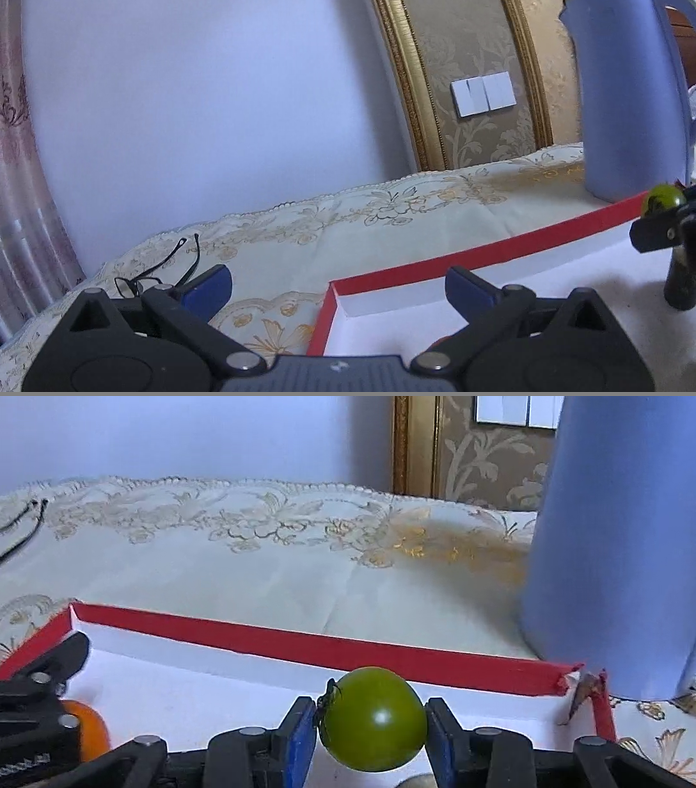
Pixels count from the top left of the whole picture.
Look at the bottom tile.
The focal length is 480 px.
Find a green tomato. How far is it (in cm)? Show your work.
Pixel: (375, 719)
Edge pixels: (373, 667), (373, 773)
Size in pixels = 773 - 667 = 106 px
Physical size: about 3.0 cm
Depth = focal length * physical size / size in pixels = 480 * 3.0 / 106 = 13.6 cm
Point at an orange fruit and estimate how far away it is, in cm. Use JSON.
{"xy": [90, 731], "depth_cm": 18.8}
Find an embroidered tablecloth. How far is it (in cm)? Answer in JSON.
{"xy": [260, 565], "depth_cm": 38.9}
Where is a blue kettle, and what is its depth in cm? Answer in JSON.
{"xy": [662, 501], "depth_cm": 20.0}
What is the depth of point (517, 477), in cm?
76.1
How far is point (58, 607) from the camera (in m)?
0.330
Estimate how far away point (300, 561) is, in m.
0.395
